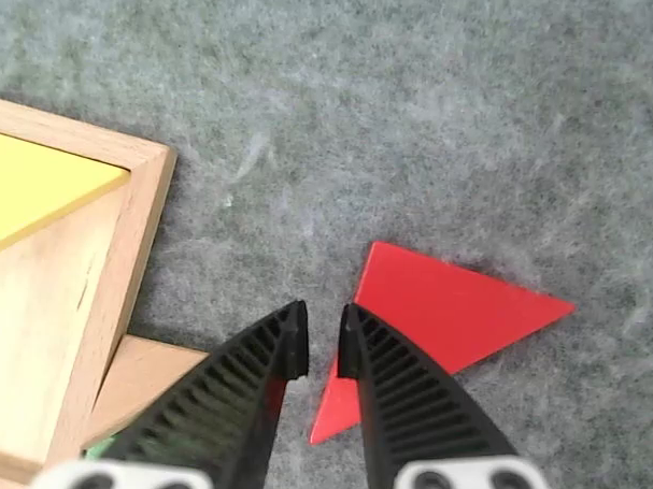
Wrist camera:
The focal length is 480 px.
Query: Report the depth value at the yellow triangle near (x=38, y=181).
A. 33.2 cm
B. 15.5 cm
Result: B
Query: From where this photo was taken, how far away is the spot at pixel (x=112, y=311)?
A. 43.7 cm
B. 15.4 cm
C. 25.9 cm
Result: B
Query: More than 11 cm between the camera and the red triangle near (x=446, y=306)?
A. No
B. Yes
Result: B
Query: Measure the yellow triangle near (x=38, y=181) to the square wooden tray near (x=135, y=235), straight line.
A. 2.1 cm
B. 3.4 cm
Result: B
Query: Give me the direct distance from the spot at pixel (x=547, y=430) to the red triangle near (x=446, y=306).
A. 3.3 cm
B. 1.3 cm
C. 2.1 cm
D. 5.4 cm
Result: D
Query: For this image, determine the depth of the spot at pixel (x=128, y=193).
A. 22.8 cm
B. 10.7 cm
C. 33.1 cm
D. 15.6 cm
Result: D
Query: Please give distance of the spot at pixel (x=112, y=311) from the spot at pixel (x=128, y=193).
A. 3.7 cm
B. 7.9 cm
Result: A
